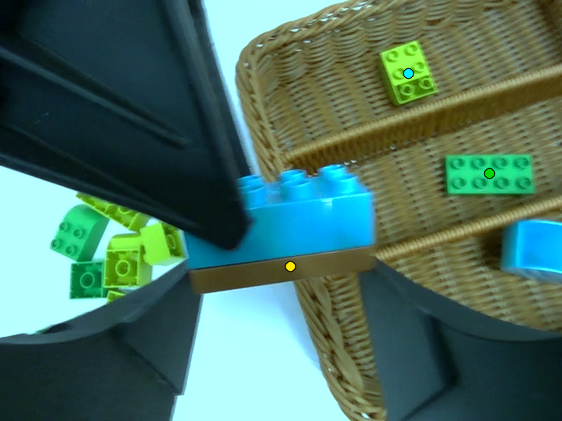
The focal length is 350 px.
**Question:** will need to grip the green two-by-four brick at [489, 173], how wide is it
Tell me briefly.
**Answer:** Roughly 0.032 m.

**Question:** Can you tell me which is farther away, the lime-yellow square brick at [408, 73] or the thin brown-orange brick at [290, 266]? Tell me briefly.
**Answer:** I'd go with the lime-yellow square brick.

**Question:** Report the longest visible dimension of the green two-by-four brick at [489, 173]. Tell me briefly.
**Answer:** It's 0.065 m long.

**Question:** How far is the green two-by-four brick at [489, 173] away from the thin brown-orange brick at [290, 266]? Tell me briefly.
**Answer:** It comes to 0.221 m.

